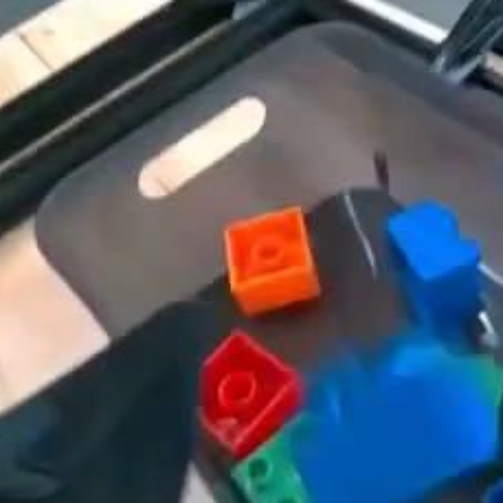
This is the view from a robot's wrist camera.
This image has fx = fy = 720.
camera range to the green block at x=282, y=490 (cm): 20.4
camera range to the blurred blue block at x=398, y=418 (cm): 21.1
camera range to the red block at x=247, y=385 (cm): 23.8
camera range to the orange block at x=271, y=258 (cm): 27.5
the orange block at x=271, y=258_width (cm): 3.3
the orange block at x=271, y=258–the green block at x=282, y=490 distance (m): 0.094
